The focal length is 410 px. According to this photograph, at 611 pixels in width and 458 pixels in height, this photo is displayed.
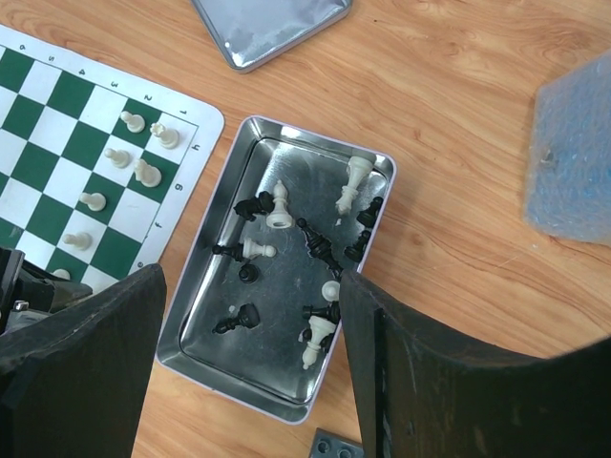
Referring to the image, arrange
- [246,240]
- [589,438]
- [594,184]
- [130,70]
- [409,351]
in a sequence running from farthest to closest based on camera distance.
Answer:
[130,70], [246,240], [594,184], [409,351], [589,438]

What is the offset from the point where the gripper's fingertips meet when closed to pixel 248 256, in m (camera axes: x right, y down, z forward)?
(-0.024, 0.004, 0.167)

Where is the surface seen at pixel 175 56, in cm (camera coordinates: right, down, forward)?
(-11.8, -15.6, 35.8)

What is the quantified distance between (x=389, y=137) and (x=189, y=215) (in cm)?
17.6

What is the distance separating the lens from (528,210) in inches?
12.07

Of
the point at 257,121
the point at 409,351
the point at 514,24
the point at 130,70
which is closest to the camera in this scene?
the point at 409,351

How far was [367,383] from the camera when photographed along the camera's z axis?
109 millimetres

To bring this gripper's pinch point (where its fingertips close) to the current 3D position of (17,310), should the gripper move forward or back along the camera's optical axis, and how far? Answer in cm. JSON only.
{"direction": "forward", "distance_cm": 3.3}

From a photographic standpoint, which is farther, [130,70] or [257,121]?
[130,70]

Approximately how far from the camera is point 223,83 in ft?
1.15

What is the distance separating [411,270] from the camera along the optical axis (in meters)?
0.32

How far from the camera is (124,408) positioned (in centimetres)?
10.2

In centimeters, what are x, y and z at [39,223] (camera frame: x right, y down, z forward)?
(-23.9, -0.5, 34.6)

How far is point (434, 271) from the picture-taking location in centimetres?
31.8

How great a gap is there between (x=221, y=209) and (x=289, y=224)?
0.05 m

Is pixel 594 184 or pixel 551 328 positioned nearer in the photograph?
pixel 594 184

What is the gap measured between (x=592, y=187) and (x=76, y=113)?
1.302 feet

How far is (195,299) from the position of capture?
0.32m

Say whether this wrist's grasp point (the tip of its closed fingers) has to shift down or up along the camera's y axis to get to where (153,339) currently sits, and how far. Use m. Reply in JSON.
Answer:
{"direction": "down", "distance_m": 0.019}

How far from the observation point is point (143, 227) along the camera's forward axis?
33.8 centimetres

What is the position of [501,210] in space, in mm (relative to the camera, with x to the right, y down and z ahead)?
(146, -14, 321)

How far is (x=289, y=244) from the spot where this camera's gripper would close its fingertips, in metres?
0.18

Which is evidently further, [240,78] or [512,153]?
[240,78]

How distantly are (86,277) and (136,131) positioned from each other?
0.441ft

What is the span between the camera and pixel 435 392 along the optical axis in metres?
0.07

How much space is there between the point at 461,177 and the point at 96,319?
29.4 centimetres

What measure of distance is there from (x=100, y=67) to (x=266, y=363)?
303 mm
